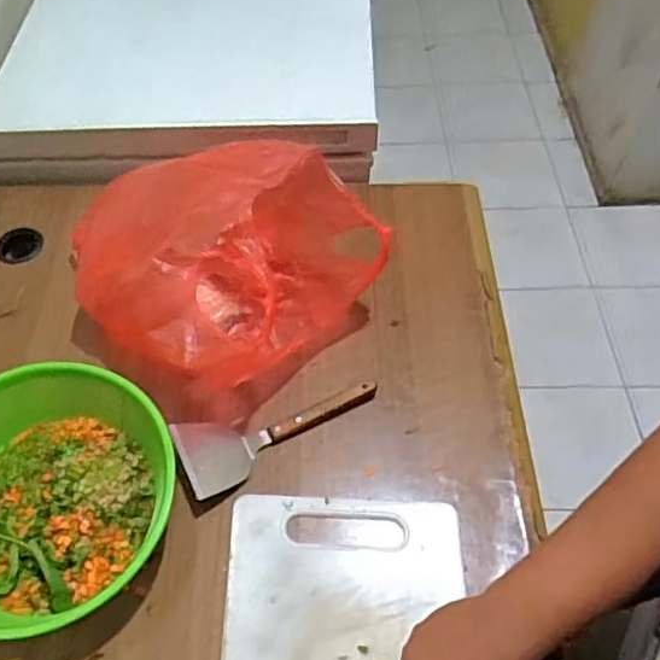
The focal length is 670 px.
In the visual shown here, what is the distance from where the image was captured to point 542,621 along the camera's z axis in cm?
49.8

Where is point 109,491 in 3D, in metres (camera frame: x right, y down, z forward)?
(-0.228, 0.166, 0.672)

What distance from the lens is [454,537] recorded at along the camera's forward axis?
0.693 meters

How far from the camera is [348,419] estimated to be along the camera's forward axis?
76.0 centimetres

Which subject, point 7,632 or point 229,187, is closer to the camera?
point 7,632

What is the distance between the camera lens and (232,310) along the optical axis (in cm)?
82.5

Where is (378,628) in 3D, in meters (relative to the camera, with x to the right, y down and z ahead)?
(0.042, 0.277, 0.636)

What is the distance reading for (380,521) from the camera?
0.698 m

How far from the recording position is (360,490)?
2.350 feet

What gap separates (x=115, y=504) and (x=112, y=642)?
12.8 cm

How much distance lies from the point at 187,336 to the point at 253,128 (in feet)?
1.189

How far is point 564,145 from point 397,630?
6.373 ft

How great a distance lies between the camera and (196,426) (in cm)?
72.6

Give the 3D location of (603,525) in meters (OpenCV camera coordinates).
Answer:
(0.190, 0.138, 0.500)

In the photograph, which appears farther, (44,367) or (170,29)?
(170,29)

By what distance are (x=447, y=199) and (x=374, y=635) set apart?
57.7cm

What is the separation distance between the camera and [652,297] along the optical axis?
185.1cm

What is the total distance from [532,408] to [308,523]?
1.078 metres

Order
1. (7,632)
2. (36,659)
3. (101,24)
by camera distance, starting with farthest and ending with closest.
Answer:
(101,24), (36,659), (7,632)

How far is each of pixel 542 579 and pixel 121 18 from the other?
1.555 metres

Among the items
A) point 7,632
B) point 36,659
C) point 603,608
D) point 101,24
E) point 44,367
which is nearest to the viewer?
point 603,608

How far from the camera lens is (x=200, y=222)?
0.706 m

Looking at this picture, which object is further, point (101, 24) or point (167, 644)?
point (101, 24)
